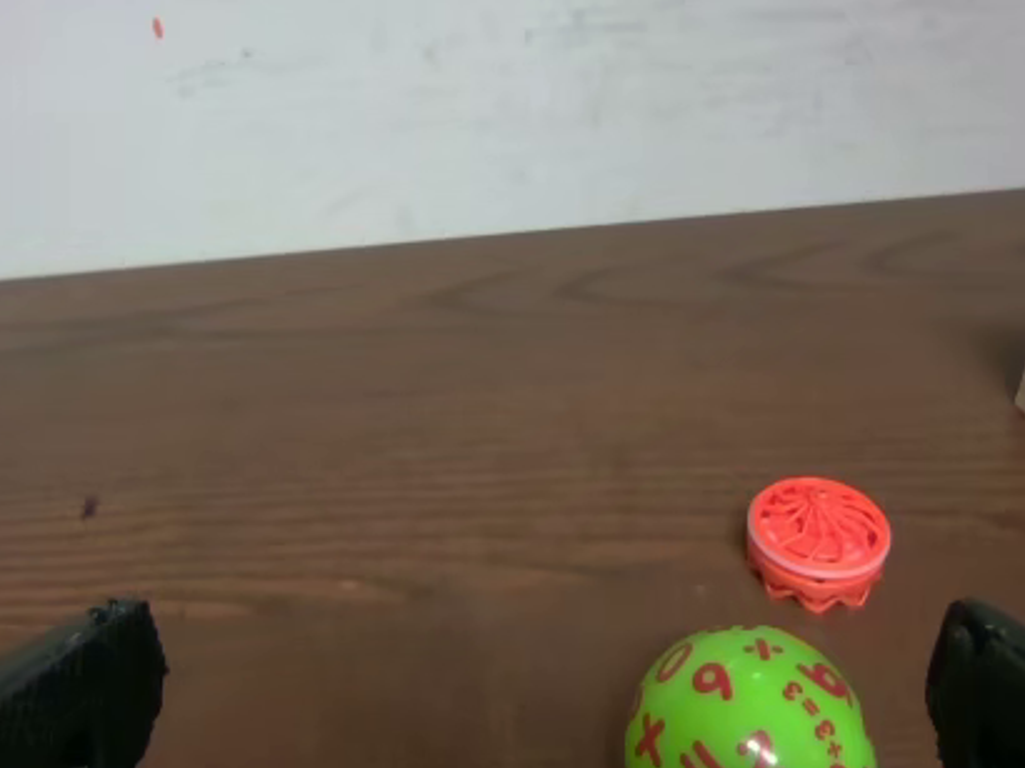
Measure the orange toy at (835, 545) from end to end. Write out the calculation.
Real size ≈ 5.0 cm
Edge pixels: (748, 545), (888, 545)
Size in the image = 888 - 748 = 140 px
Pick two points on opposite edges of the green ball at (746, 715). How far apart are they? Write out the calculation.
Real size ≈ 5.9 cm
Edge pixels: (631, 715), (861, 715)
Size in the image = 861 - 631 = 230 px
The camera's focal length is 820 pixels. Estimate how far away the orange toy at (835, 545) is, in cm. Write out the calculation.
Distance = focal length · real size / size in the image = 820 · 5.0 / 140 = 29.3 cm
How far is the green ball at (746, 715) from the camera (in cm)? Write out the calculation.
Distance = focal length · real size / size in the image = 820 · 5.9 / 230 = 21.0 cm
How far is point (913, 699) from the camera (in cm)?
26.7
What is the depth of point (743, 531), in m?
0.34
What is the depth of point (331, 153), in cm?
56.7
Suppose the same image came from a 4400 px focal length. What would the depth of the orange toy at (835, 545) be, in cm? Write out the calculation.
Distance = focal length · real size / size in the image = 4400 · 5.0 / 140 = 157.1 cm
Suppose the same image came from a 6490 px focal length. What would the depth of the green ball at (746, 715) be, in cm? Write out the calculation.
Distance = focal length · real size / size in the image = 6490 · 5.9 / 230 = 166.5 cm
